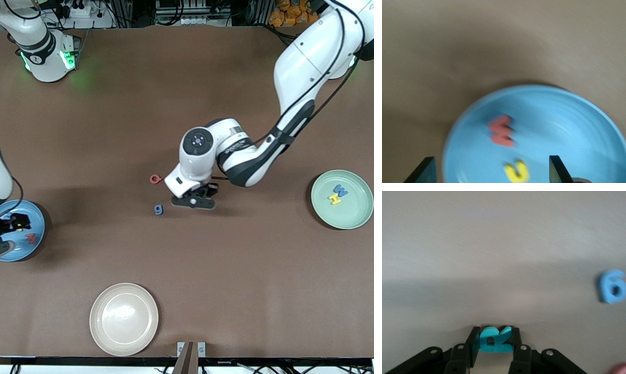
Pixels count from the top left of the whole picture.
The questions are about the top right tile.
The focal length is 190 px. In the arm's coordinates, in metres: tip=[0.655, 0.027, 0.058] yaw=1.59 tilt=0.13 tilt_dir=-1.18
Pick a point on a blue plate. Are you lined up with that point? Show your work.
Blue plate: pixel (584, 133)
Where the gripper would land: (500, 135)
Offset right in the picture ≈ 0.090 m
Offset up in the picture ≈ 0.002 m
Picture right, in the arm's axes = (cos(yaw), sin(yaw)) = (cos(1.59), sin(1.59)) = (-0.019, 1.000)
Picture up, in the arm's axes = (-sin(yaw), cos(yaw)) = (-1.000, -0.019)
Move = offset right · picture right + offset up · picture up = 0.090 · (-0.019, 1.000) + 0.002 · (-1.000, -0.019) = (-0.004, 0.090) m
Goal = tip + move = (0.655, 0.027) + (-0.004, 0.090) = (0.651, 0.117) m
Distance to move = √((-0.004)² + 0.090²) = 0.090 m
Lined up (within 0.02 m)? 0.090 ≥ 0.02, so no
